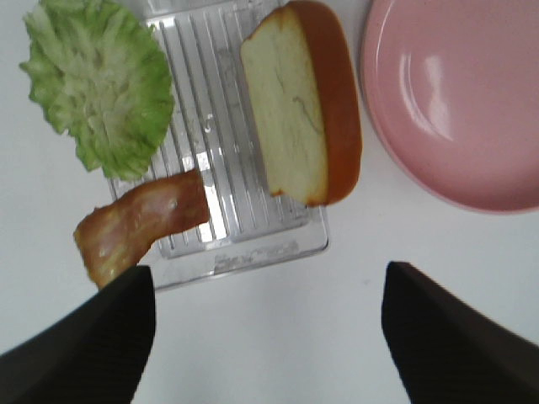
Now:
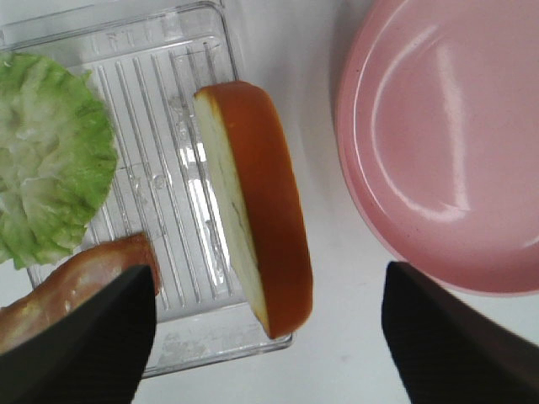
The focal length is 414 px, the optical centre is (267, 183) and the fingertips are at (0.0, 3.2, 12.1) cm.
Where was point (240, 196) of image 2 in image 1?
[311, 79]
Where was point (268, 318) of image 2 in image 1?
[327, 180]
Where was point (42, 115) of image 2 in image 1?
[117, 60]
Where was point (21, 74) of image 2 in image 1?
[105, 20]
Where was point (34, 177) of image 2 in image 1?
[111, 111]
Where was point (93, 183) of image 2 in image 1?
[154, 123]
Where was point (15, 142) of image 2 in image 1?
[98, 79]
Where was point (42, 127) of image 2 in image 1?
[117, 70]
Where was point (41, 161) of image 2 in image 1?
[116, 98]
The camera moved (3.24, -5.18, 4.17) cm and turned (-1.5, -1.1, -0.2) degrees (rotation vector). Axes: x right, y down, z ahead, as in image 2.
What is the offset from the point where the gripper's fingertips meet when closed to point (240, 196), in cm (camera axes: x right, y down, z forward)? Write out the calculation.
In image 1: (311, 79)
Lens distortion: small
Without the rotation = (311, 79) rotated by (1.5, 1.1, 0.2) degrees = (320, 67)
Disparity in y = 67 - 196 = -129 px
Pixels from centre = 67 - 183 = -116 px
Depth = (focal length * move down - pixels from centre * move ahead) / disparity = (414 * (-5.18) - (-116) * 4.17) / (-129) = (-2144.52 - (-483.72)) / (-129) = -1660.8 / (-129) = 12.9 cm
Right of the camera = (x - centre x) * depth / focal length = (240 - 267) * 12.9 / 414 = -0.8 cm
Down from the camera = (y - centre y) * depth / focal length = (196 - 183) * 12.9 / 414 = 0.4 cm
From the fingertips = (right, down, depth) - fingertips = (-0.8, 0.4, 12.9) - (0.0, 3.2, 12.1) = (-0.8, -2.8, 0.8) cm
If I closed now, would that point be between the fingertips? no
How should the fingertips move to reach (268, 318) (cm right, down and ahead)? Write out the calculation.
In image 1: (327, 180)
Lens distortion: small
Without the rotation = (327, 180) rotated by (1.5, 1.1, 0.2) degrees = (335, 169)
Disparity in y = 169 - 318 = -149 px
Pixels from centre = 169 - 183 = -14 px
Depth = (focal length * move down - pixels from centre * move ahead) / disparity = (414 * (-5.18) - (-14) * 4.17) / (-149) = (-2144.52 - (-58.38)) / (-149) = -2086.14 / (-149) = 14.0 cm
Right of the camera = (x - centre x) * depth / focal length = (268 - 267) * 14.0 / 414 = 0.0 cm
Down from the camera = (y - centre y) * depth / focal length = (318 - 183) * 14.0 / 414 = 4.6 cm
From the fingertips = (right, down, depth) - fingertips = (0.0, 4.6, 14.0) - (0.0, 3.2, 12.1) = (0.0, 1.4, 1.9) cm
If I closed now, would that point be between the fingertips? no
